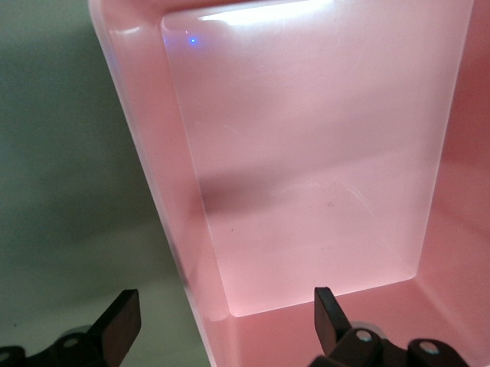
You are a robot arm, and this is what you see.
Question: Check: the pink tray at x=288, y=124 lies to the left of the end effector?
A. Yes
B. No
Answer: B

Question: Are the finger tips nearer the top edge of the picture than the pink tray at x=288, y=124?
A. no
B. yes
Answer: A

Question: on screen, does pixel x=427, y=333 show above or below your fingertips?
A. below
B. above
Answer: A

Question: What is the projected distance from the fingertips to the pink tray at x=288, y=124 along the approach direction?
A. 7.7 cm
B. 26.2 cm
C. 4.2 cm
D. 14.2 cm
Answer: A

